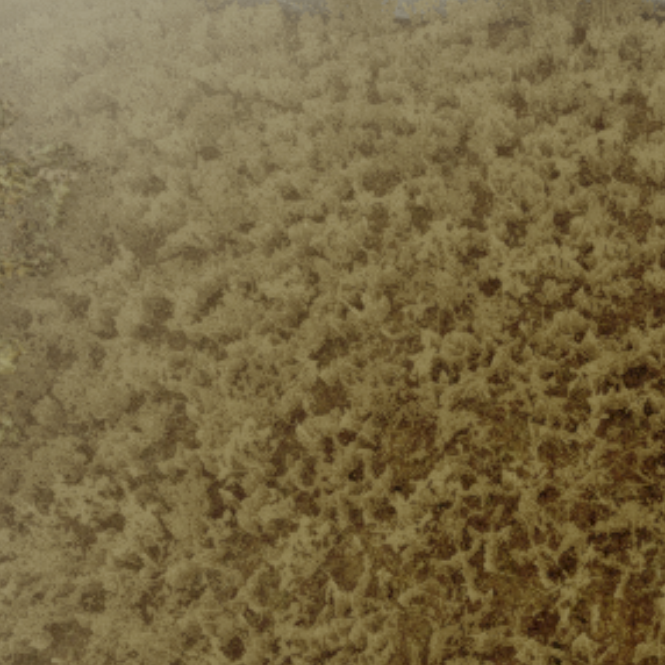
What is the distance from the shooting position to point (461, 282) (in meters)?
8.37

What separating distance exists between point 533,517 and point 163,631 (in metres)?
3.38

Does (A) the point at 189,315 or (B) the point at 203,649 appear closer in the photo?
(B) the point at 203,649

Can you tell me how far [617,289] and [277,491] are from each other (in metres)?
3.97

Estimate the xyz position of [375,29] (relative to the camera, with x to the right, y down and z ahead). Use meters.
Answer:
(0.63, -4.54, 10.64)

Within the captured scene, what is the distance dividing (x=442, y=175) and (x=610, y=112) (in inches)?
89.5

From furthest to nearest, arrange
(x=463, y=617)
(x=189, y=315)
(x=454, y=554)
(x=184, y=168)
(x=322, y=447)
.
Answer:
(x=184, y=168) > (x=189, y=315) > (x=322, y=447) > (x=454, y=554) > (x=463, y=617)

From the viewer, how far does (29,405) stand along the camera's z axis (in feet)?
30.5

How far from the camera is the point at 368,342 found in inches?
328

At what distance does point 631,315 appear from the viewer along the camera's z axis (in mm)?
7485

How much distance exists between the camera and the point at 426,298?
8.41 meters

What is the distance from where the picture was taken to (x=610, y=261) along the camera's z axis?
7.83 meters

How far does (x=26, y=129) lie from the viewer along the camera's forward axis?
11.3 m

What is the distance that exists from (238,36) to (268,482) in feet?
22.7

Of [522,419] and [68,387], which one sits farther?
[68,387]

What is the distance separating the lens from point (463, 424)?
7.53 metres

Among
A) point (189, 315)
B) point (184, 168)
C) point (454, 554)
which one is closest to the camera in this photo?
point (454, 554)

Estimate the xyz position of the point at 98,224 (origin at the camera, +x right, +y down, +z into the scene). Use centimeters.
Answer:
(-296, -149, 1039)

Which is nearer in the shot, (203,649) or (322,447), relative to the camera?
(203,649)

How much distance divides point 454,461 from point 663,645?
2368 millimetres

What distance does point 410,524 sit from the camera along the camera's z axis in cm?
710

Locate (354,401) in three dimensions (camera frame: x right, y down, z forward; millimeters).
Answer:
(279, 641, 7824)

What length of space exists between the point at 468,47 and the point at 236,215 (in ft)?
12.9
